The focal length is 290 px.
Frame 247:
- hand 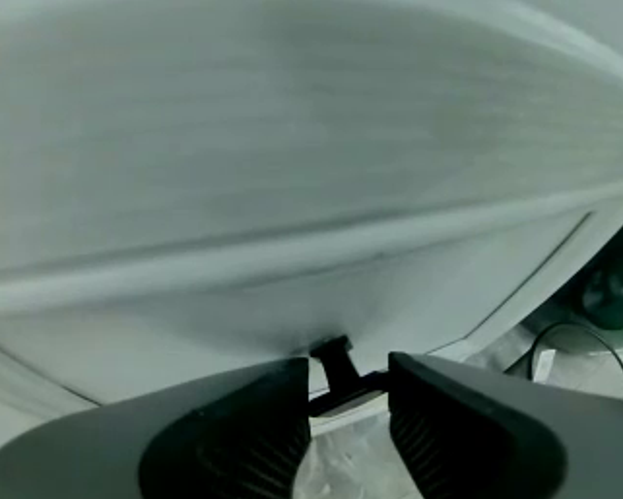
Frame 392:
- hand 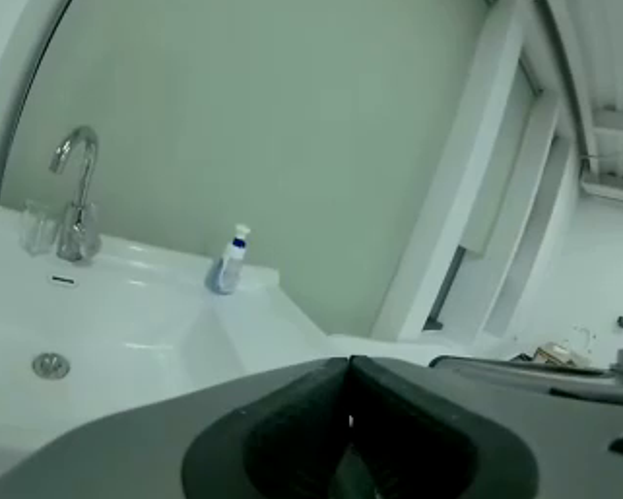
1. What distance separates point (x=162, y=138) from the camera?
About 67.1 centimetres.
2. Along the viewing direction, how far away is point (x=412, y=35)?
About 94.1 centimetres.
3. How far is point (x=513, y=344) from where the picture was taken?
About 275.0 centimetres.
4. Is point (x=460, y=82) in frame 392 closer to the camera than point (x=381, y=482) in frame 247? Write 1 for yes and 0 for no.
0
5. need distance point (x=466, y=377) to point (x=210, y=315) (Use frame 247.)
About 7.6 centimetres.
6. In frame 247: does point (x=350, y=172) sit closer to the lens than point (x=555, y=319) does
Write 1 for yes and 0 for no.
1
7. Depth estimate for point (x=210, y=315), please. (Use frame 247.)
About 8.7 centimetres.
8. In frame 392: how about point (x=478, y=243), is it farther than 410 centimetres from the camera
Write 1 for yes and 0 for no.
0
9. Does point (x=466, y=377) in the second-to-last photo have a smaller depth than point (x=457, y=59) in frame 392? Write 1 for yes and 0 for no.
1
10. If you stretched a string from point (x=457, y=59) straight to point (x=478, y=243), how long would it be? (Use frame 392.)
About 123.1 centimetres.
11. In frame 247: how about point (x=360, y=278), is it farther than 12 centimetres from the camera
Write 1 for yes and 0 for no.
0
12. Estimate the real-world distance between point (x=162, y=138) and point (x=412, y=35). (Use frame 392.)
About 99.8 centimetres.
